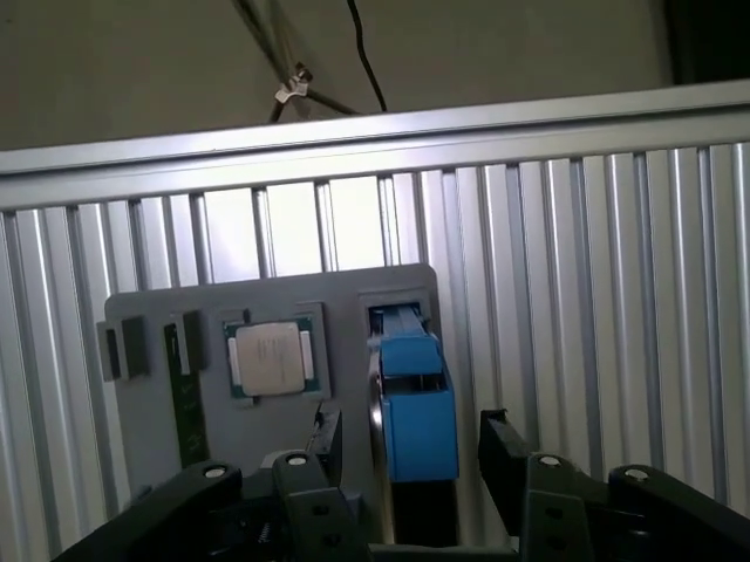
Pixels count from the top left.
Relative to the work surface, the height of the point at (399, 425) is 159 mm.
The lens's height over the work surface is 288 mm.
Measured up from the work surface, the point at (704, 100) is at 0 mm.
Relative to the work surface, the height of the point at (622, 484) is 196 mm.
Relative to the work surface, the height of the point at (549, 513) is 211 mm.
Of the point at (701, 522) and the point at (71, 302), the point at (71, 302) is lower.
